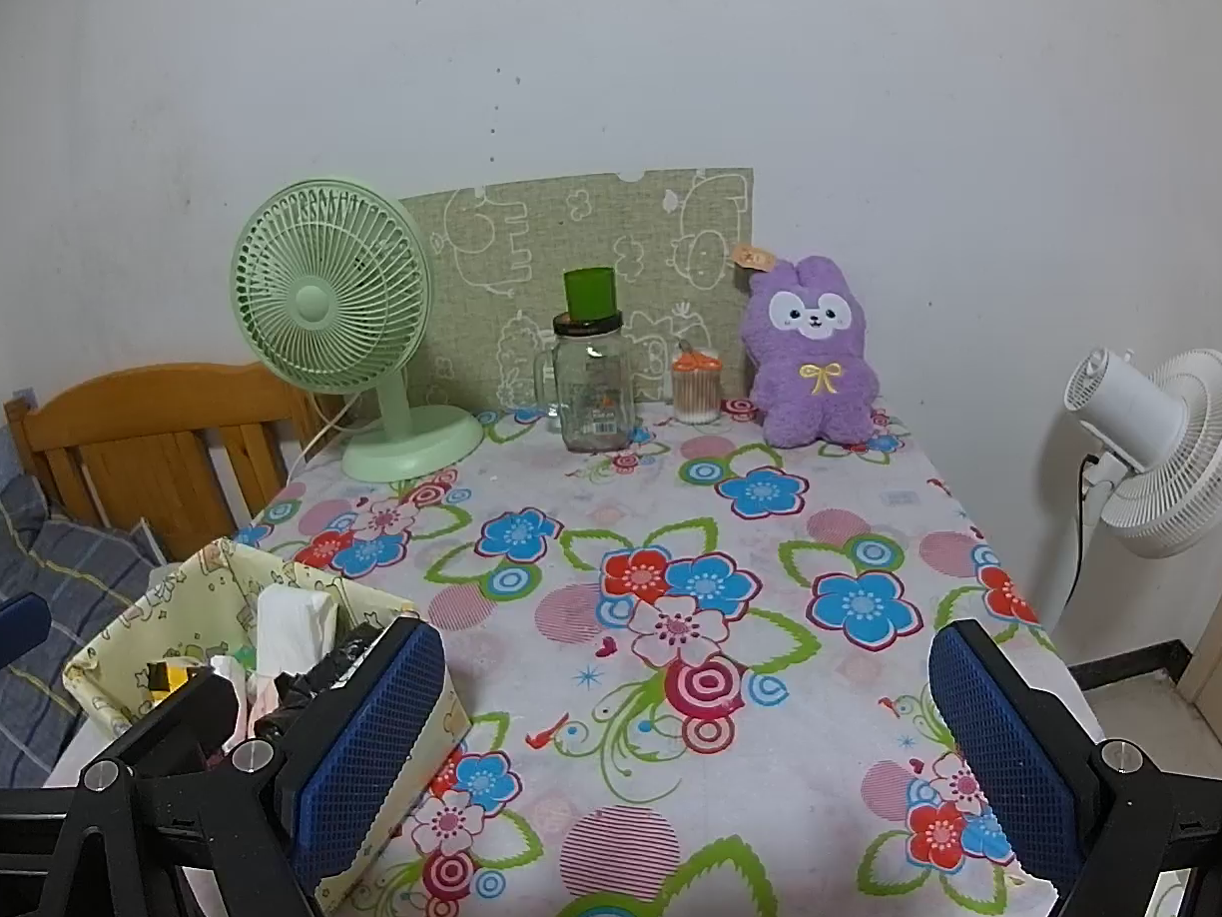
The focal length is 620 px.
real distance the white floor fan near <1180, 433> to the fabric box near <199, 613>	97.8 centimetres
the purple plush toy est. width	12.0 centimetres
